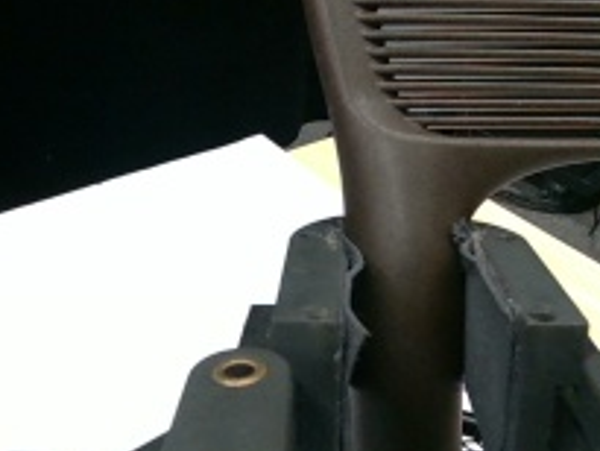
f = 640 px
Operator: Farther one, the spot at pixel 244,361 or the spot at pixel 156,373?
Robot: The spot at pixel 156,373.
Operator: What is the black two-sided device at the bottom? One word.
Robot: Gripper
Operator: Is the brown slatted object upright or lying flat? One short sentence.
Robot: The brown slatted object is upright.
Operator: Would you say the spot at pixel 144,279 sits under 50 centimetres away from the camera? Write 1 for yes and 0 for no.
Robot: 1
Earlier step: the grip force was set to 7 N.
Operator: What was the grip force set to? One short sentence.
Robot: The grip force was set to 7 N.
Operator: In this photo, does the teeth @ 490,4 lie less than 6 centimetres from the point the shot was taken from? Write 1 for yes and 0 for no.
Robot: 0
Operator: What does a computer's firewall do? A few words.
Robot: Filters network traffic
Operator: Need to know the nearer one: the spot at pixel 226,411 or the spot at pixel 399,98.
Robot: The spot at pixel 226,411.
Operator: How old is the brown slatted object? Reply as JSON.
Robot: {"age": null, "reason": "can't tell from the photo"}
